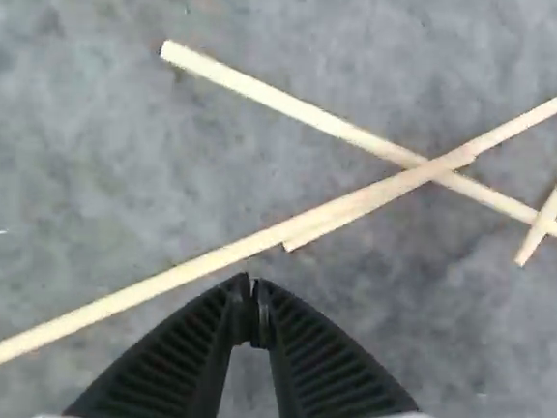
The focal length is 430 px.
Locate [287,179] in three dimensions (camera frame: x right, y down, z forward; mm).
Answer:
(3, -10, 147)

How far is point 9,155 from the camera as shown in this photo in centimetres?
12.7

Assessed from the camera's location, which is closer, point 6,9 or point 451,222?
point 6,9

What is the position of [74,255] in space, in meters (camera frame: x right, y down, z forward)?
(-0.061, 0.014, 0.132)

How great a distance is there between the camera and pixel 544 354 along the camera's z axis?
0.173 meters

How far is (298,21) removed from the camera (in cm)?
14.7

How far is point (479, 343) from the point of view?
0.543 ft

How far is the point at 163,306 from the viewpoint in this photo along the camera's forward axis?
13.9 cm

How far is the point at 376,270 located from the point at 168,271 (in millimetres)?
72

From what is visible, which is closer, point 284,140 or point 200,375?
point 200,375

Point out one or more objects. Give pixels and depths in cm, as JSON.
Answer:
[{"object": "long stick", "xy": [162, 282], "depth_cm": 13.7}, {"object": "cross stick", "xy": [287, 104], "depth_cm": 14.4}]

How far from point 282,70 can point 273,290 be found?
7.3cm

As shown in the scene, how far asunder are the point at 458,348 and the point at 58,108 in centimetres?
16.0

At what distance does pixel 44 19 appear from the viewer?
0.420ft

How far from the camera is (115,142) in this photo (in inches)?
5.27

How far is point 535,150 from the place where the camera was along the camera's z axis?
169 millimetres

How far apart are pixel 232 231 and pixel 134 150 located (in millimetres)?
39

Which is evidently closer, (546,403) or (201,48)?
(201,48)
